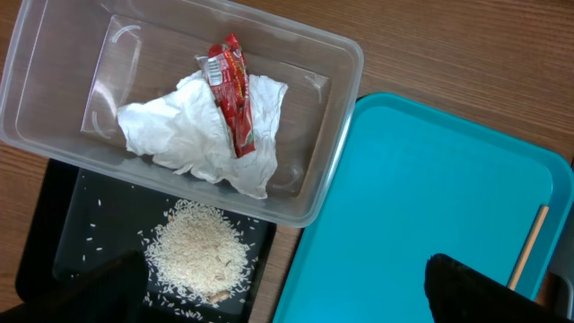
Query: Straight-line distance, gripper fingertips to the teal tray at x=443, y=185 (centimetres)?
Result: 34.3
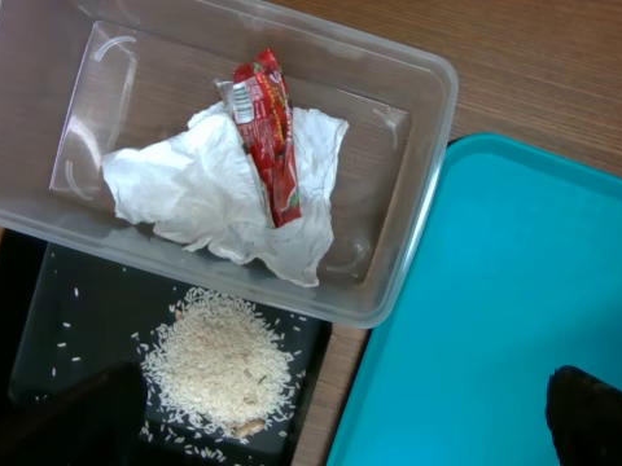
Query: Straight-line distance, gripper fingertips to the black tray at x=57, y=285 (centimetres)?
Result: 37.2
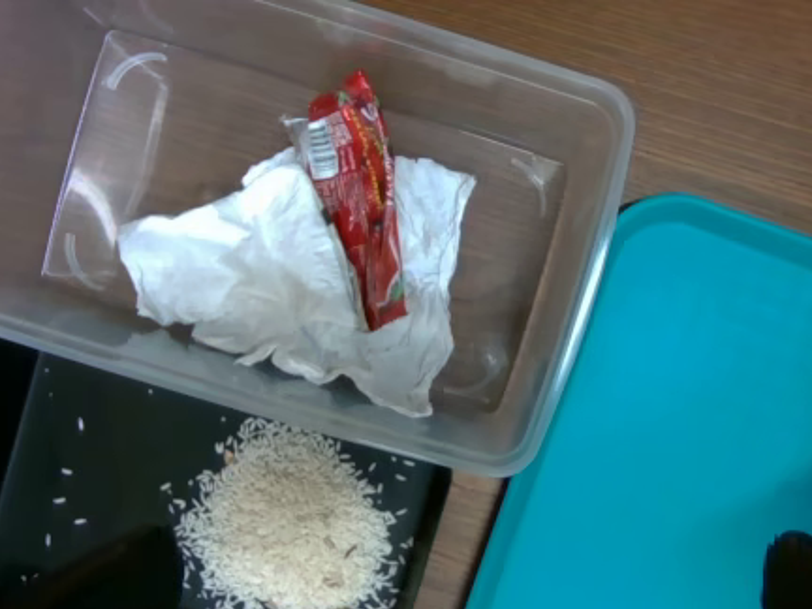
Query: Straight-line distance, gripper fingertips to the black tray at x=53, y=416 (centimetres)?
Result: 37.2
